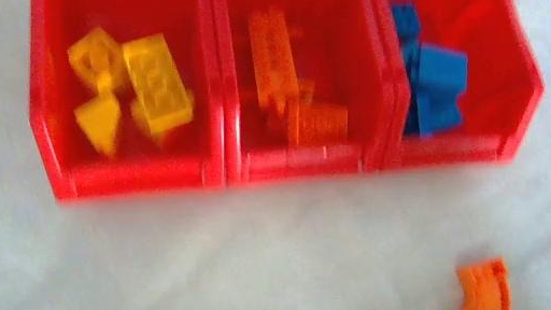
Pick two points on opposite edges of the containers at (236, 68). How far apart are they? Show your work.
Physical size: about 36.3 cm
Opposite edges: (30, 70), (537, 67)
Apparent size = sqrt((537 - 30)^2 + (70 - 67)^2) = 507 px
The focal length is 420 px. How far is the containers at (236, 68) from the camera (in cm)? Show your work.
Distance = focal length * physical size / apparent size = 420 * 36.3 / 507 = 30.1 cm
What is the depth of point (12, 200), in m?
0.32
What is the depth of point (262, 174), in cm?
31.5
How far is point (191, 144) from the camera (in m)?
0.33
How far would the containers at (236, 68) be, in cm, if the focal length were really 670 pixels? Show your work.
Distance = focal length * physical size / apparent size = 670 * 36.3 / 507 = 48.0 cm
